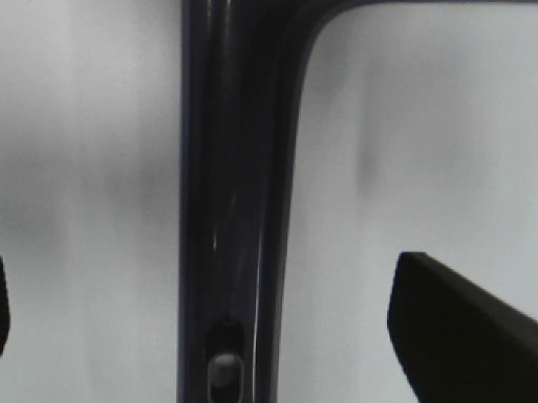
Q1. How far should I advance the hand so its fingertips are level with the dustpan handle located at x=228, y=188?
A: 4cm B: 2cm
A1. A

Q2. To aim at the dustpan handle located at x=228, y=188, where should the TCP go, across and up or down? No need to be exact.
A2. 1cm to the right, then 1cm up

